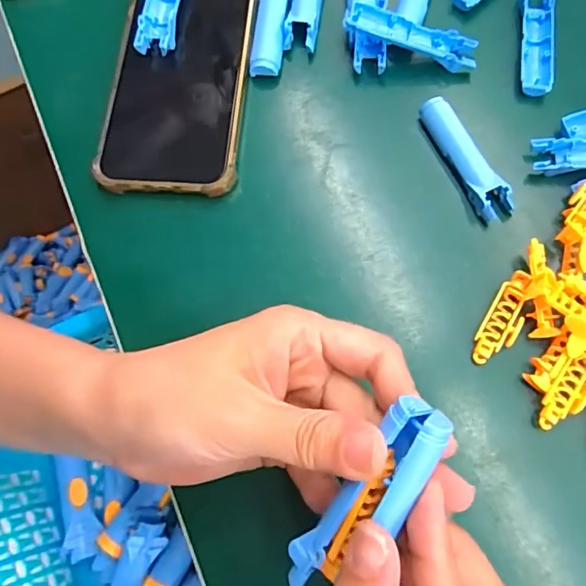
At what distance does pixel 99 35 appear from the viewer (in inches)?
13.58

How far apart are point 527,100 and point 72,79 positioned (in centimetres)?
27.2

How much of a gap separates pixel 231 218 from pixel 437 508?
188 millimetres

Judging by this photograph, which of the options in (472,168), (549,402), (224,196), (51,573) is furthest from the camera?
(51,573)

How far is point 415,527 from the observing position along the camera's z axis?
16.8 cm

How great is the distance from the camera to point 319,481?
205 mm

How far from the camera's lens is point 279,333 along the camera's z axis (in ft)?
0.655

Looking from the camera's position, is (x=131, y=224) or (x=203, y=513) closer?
(x=203, y=513)

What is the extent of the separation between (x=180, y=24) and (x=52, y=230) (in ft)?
2.419

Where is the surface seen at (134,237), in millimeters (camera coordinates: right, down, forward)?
(-82, -30, 298)

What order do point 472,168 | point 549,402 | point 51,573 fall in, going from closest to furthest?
point 549,402
point 472,168
point 51,573

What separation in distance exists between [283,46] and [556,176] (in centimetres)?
17.6

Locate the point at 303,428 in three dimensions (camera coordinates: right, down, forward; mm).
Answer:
(4, 44, 180)

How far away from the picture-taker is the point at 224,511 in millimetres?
255

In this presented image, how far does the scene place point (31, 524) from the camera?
35.1cm

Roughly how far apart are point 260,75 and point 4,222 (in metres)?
0.723

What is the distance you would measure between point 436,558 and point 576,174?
0.695ft

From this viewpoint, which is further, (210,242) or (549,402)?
(210,242)

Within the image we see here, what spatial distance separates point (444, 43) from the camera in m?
0.300

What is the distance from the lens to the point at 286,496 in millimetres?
251

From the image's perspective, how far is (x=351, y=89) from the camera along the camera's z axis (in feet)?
1.018

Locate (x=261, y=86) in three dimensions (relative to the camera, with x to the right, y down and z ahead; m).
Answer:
(-0.018, -0.123, 0.316)
